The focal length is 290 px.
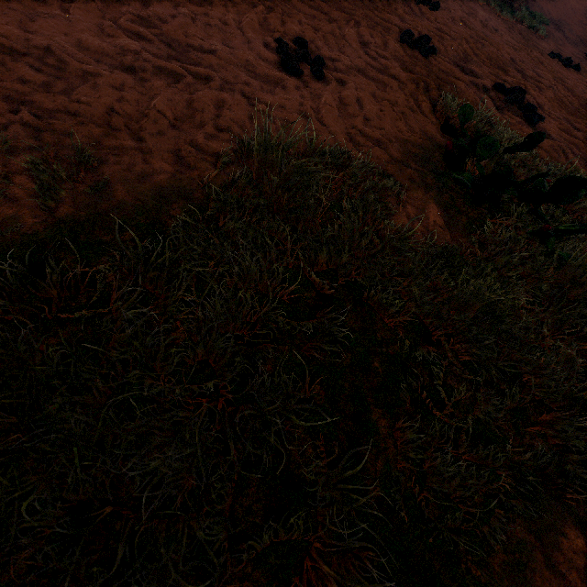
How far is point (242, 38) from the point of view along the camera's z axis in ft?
8.81

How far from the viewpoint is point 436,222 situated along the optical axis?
207 centimetres

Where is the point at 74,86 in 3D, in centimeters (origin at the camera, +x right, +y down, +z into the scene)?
(-130, -123, 174)

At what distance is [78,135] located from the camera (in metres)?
1.53

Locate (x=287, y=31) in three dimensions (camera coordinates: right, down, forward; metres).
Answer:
(-0.06, -2.70, 3.03)

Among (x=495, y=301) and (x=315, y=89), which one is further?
(x=315, y=89)

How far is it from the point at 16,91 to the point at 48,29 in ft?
2.38

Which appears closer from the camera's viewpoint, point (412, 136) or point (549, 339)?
point (549, 339)

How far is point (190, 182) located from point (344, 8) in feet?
14.5

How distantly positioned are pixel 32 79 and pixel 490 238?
2.99 meters

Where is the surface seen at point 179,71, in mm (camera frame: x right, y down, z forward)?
(-810, -1578, 2082)

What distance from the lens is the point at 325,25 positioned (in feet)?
11.4

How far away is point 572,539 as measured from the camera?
114 centimetres

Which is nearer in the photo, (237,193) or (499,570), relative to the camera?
(499,570)

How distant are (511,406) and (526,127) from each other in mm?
4172

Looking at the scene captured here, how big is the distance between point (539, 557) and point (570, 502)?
29cm

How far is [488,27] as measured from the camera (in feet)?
21.9

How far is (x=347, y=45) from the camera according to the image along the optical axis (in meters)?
3.40

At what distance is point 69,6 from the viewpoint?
84.0 inches

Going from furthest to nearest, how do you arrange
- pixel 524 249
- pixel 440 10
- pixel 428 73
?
1. pixel 440 10
2. pixel 428 73
3. pixel 524 249

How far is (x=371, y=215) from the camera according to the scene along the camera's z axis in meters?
1.87

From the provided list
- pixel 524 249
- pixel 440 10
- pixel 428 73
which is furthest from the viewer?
pixel 440 10

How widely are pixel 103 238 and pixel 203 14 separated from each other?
274cm
